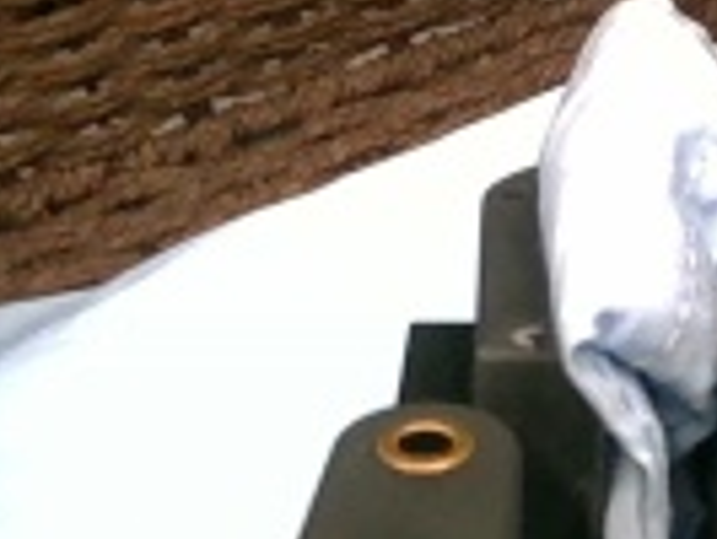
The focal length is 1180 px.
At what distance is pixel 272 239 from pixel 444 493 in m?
0.160

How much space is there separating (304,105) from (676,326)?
21.7 cm

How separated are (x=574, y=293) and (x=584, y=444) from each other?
0.010 meters

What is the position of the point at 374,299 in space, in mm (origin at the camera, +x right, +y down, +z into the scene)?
(4, 5, 213)

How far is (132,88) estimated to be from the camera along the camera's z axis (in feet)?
0.897

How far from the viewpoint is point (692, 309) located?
0.078 m

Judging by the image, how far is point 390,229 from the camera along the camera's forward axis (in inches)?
8.74

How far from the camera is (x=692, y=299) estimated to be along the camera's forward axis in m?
0.079

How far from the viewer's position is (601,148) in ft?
0.295

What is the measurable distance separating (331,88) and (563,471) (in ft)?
0.715

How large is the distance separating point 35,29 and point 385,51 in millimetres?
85

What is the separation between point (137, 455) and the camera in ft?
0.652

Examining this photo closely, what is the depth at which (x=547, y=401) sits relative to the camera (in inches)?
3.07

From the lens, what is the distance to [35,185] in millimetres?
282

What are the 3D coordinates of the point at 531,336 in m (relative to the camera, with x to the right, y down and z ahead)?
(0.012, 0.004, 0.079)

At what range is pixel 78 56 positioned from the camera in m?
0.263

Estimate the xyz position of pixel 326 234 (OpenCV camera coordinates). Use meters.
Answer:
(-0.005, -0.007, 0.223)
